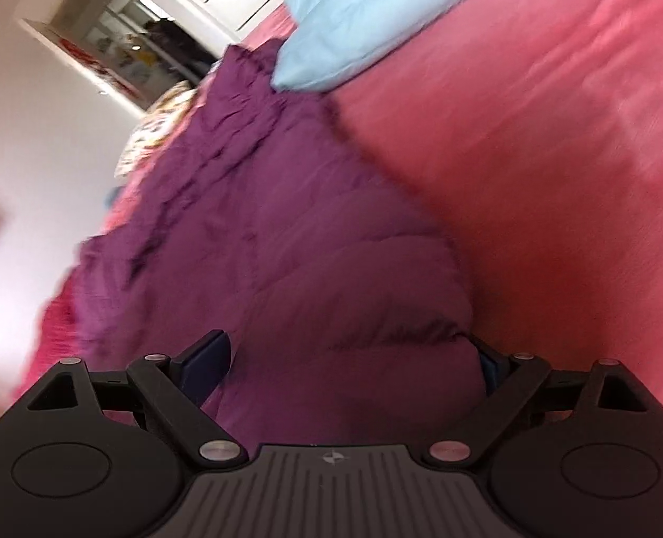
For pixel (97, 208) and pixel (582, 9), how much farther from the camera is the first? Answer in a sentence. My estimate is 223.0 cm.
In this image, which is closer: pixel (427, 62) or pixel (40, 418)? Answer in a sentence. I'd say pixel (40, 418).
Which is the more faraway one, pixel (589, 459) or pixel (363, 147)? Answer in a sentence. It's pixel (363, 147).
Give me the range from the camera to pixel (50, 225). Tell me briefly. About 205.0 cm from the camera.
